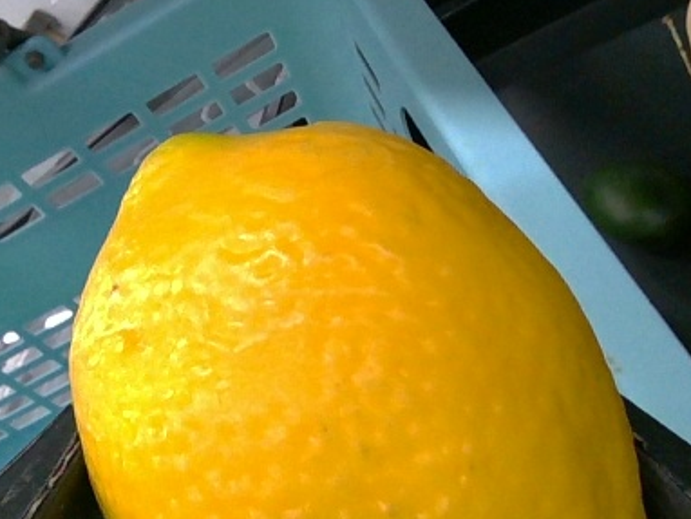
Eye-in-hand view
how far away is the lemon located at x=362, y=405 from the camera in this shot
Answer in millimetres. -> Around 65 millimetres.
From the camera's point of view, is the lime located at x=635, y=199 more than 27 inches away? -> no
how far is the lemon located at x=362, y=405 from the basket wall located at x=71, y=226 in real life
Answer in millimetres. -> I get 254 millimetres.
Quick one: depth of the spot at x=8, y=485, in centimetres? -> Looks like 7.1 centimetres.
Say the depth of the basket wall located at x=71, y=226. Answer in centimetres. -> About 29.0 centimetres from the camera.
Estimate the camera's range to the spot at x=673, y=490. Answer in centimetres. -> 7.7 centimetres, roughly.
